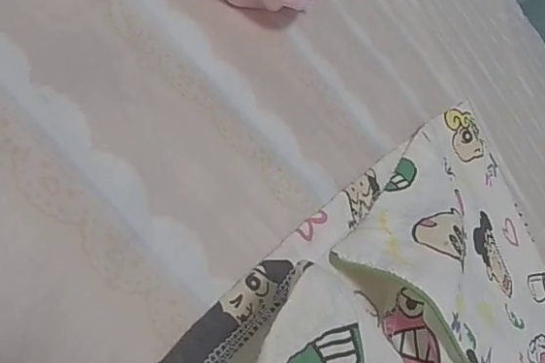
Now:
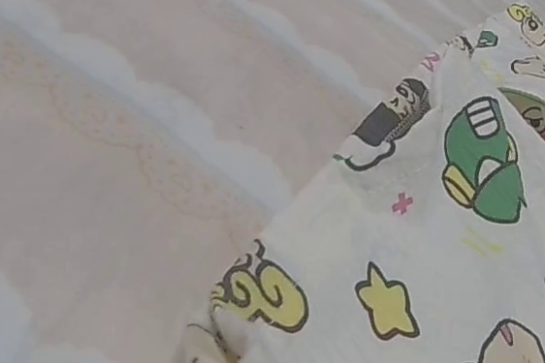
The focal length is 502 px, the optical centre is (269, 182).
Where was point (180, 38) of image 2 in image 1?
out of view
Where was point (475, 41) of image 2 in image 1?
[386, 179]
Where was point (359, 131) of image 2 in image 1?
[169, 357]
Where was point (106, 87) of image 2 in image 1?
out of view
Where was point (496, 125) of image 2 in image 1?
[355, 359]
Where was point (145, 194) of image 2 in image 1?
out of view
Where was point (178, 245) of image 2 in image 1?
out of view
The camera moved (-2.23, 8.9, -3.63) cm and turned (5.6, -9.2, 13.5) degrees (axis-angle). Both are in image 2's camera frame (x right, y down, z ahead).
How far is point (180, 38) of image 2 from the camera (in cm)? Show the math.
In image 1: out of view, so can't triangulate
Depth by eye ≈ 16.5 cm
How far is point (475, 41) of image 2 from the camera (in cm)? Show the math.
In image 1: (386, 179)
Lens distortion: too large to triangulate
Depth by eye ≈ 28.7 cm
